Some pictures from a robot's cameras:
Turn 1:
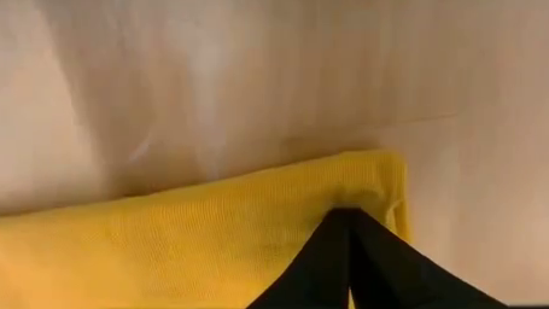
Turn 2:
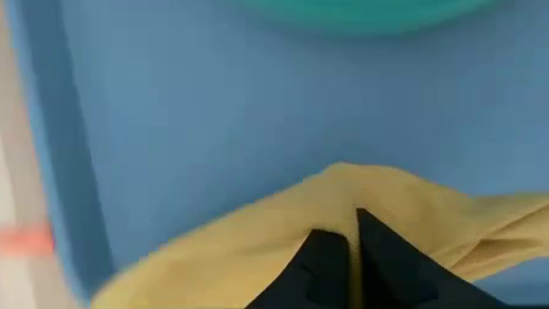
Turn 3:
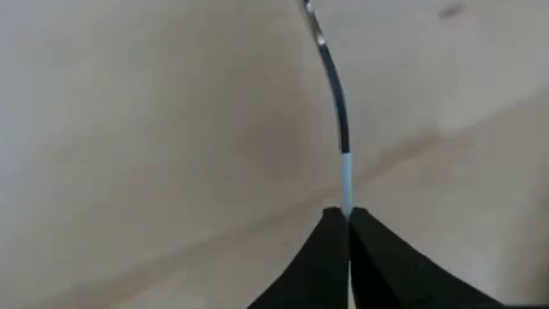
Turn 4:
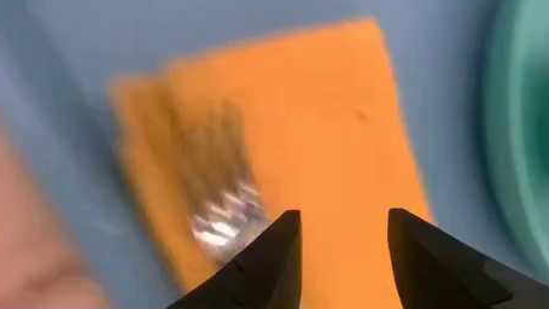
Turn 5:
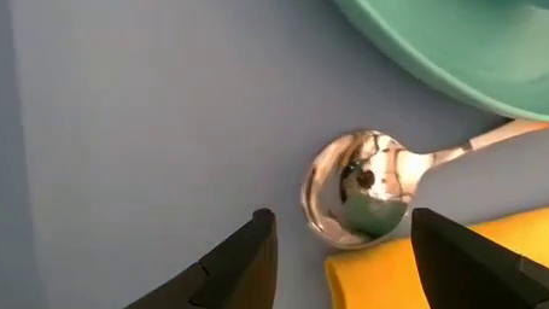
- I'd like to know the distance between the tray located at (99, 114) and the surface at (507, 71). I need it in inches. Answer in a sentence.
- That's roughly 6.8 inches.
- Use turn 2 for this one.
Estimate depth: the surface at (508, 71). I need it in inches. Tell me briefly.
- 8.0 inches or so.
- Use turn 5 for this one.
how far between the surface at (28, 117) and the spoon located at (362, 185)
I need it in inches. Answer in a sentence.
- The distance is about 4.4 inches.
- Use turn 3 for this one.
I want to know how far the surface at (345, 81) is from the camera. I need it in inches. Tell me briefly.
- Depth: 4.8 inches.
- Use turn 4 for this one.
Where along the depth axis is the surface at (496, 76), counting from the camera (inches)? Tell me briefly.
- 7.9 inches or so.
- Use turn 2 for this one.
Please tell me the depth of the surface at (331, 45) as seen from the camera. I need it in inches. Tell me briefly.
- About 8.8 inches from the camera.
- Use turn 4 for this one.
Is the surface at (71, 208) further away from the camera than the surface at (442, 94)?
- no
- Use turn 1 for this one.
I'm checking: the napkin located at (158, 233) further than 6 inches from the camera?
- no
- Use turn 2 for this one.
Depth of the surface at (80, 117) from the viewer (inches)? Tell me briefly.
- 10.3 inches.
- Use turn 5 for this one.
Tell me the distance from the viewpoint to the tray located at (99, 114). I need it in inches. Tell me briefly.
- 5.2 inches.
